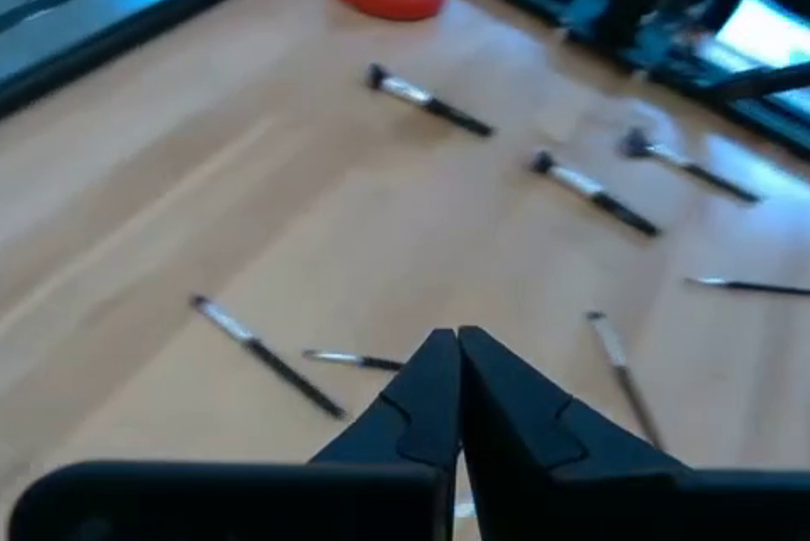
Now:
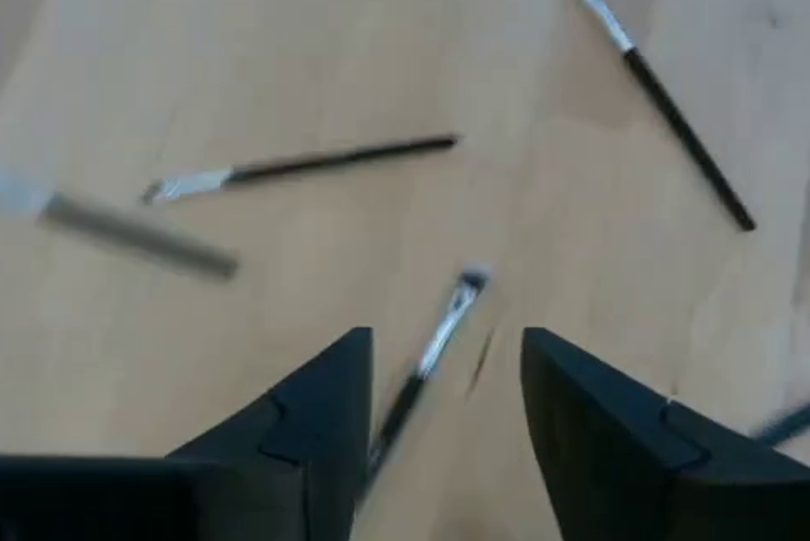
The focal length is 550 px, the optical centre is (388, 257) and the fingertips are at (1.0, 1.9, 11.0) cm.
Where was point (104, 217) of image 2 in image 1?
[279, 357]
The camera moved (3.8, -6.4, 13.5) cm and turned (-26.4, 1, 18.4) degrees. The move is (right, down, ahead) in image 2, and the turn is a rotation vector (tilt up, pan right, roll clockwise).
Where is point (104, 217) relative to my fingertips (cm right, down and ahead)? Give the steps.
In image 1: (279, 357)
Lens distortion: small
Corrected for the turn = (279, 357) rotated by (26.4, -1, -18.4) degrees = (264, 135)
Disparity in x = 264 - 104 = 160 px
Pixels from centre = 264 - 388 = -124 px
Depth = (focal length × move right - pixels from centre × move ahead) / disparity = (550 × 3.8 - (-124) × 13.5) / 160 = (2090 - (-1674)) / 160 = 3764 / 160 = 23.5 cm
Right of the camera = (x - centre x) × depth / focal length = (104 - 388) × 23.5 / 550 = -12.1 cm
Down from the camera = (y - centre y) × depth / focal length = (217 - 257) × 23.5 / 550 = -1.7 cm
From the fingertips = (right, down, depth) - fingertips = (-12.1, -1.7, 23.5) - (1.0, 1.9, 11.0) = (-13.1, -3.6, 12.5) cm
If I closed now, would that point be between the fingertips? no
